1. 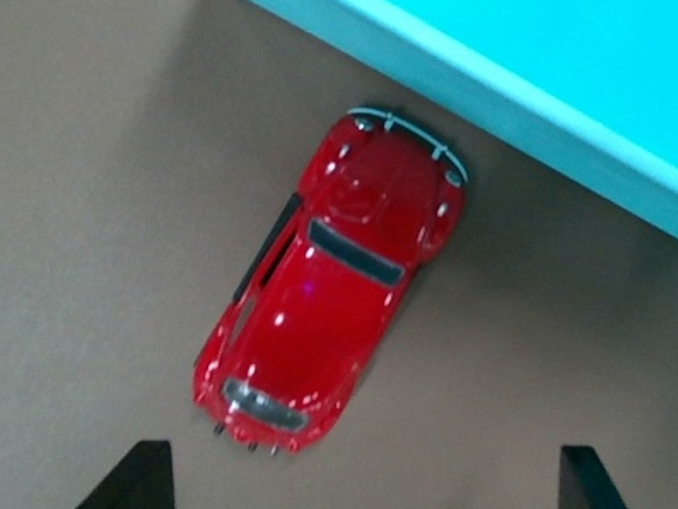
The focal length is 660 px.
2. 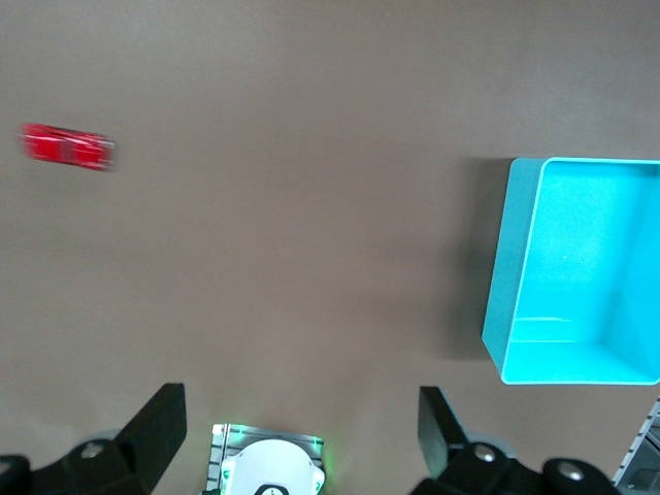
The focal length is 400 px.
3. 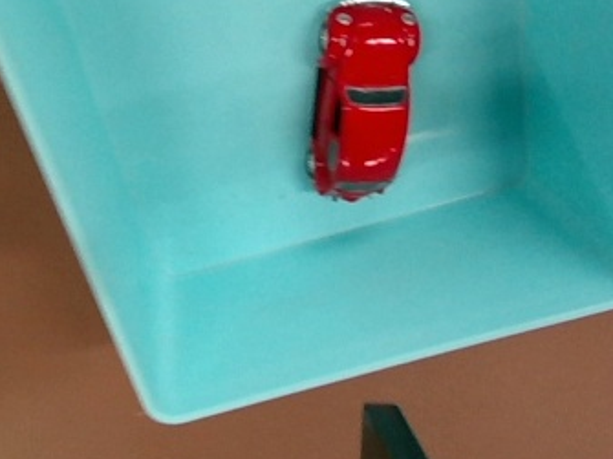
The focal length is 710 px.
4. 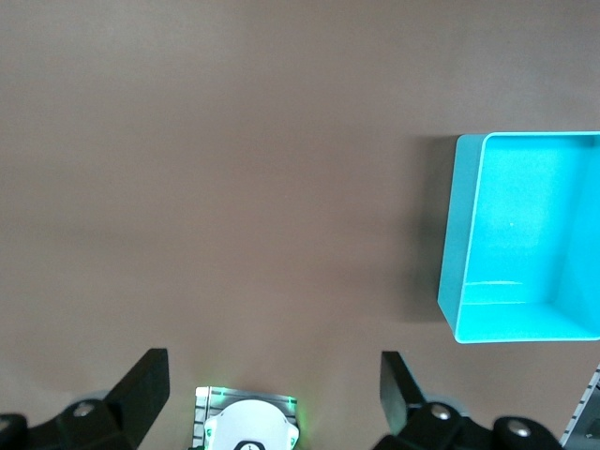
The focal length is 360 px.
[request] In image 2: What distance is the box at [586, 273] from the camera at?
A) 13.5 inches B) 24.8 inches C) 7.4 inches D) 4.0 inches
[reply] B) 24.8 inches
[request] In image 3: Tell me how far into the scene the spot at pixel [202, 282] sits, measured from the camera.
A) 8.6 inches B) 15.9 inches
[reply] B) 15.9 inches
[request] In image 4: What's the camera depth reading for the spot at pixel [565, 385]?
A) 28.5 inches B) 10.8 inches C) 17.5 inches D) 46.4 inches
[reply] A) 28.5 inches
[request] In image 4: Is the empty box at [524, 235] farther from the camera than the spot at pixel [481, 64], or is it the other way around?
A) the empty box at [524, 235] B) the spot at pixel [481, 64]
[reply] A) the empty box at [524, 235]
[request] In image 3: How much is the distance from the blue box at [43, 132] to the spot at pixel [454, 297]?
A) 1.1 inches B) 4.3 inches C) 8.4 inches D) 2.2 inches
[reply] C) 8.4 inches
